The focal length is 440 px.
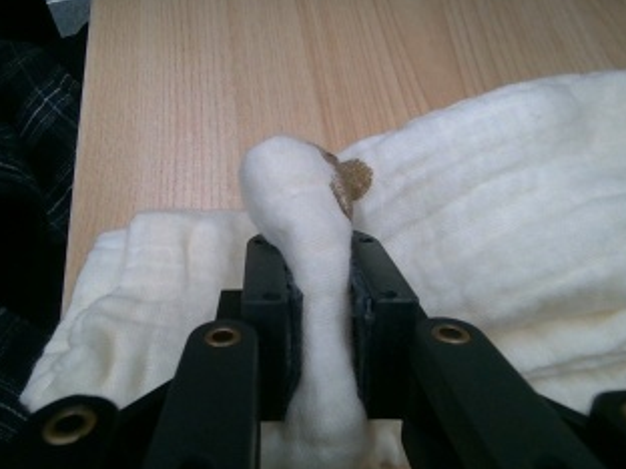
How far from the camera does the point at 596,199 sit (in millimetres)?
111

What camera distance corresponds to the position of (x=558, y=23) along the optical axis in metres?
0.152

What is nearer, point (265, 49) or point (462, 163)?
point (462, 163)

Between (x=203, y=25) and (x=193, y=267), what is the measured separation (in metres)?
0.111

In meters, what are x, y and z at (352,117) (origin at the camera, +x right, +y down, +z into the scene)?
(0.012, -0.037, 0.141)

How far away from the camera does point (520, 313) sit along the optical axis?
9.5 centimetres

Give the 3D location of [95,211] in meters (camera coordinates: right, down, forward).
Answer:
(-0.069, -0.007, 0.131)

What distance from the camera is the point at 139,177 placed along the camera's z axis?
0.446 feet

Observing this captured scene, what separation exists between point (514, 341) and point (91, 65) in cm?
16.5

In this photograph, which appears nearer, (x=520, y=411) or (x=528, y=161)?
(x=520, y=411)

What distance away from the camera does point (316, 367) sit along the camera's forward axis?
0.256 feet

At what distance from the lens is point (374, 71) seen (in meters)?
0.148

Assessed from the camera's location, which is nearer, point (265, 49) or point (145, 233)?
point (145, 233)

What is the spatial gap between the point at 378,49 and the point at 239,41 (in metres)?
0.050

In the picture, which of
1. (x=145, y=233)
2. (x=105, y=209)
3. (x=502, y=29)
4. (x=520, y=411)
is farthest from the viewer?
(x=502, y=29)

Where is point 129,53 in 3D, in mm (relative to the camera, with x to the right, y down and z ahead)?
(-70, -69, 159)

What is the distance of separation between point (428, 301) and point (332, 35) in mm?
107

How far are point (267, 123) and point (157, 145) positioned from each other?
3.7 centimetres

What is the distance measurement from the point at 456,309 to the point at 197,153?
0.091m

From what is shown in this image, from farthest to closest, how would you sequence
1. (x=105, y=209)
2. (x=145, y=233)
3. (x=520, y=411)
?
(x=105, y=209) > (x=145, y=233) > (x=520, y=411)

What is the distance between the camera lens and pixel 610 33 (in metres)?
0.149

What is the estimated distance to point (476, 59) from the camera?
0.148 metres

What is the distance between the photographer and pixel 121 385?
8.4 centimetres
